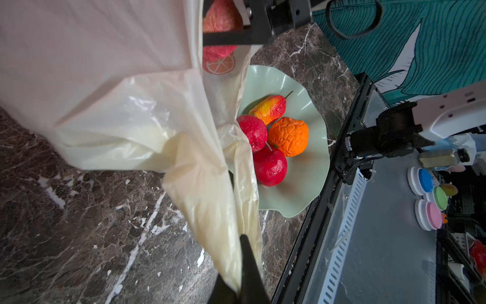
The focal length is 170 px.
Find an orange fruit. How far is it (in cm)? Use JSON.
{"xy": [289, 131], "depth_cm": 27.8}
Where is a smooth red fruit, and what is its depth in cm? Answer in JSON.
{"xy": [269, 160], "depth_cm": 25.6}
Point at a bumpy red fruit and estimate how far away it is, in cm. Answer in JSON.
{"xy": [223, 19], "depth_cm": 13.0}
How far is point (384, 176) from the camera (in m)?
0.496
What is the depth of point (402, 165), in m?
0.564
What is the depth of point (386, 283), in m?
0.393
